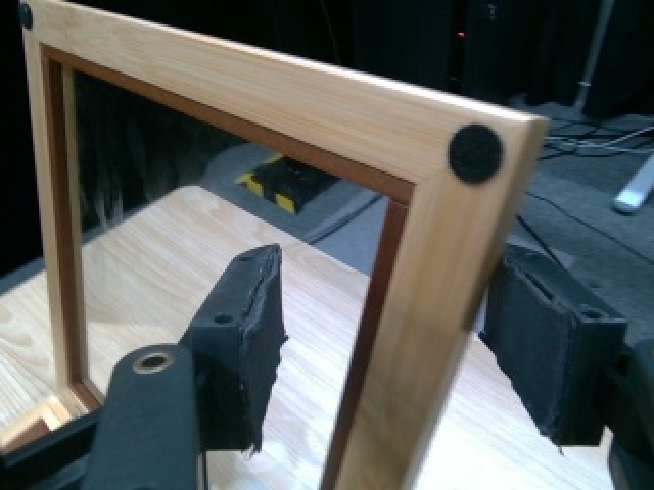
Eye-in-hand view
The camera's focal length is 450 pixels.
Q: Estimate the distance from the camera to point (377, 127). A rough figure will do. Say it as you would aloud.
A: Eight centimetres
Q: Depth ordering question: point (610, 111) in front of point (409, 333) relative to the camera? True or false?
A: False
Q: What's the range from the camera to point (352, 384)? A rough figure will do. Say it as you would aloud.
A: Nine centimetres
Q: Could you estimate how far point (546, 174) is from the camera? A rough figure will do. Say it as you would aloud.
A: One hundred fifty-five centimetres
Q: Checking: how far is point (469, 74) from point (377, 127)? A rough figure will do. Say it as you would aloud.
A: One hundred fifty-two centimetres
Q: Give me the range from the camera to point (469, 74). A rough figure will do. Say it as you would aloud.
A: One hundred forty-two centimetres
Q: Checking: how far is point (546, 174) from point (626, 137)? A rough figure will do. Say it as you would aloud.
A: Thirty-nine centimetres
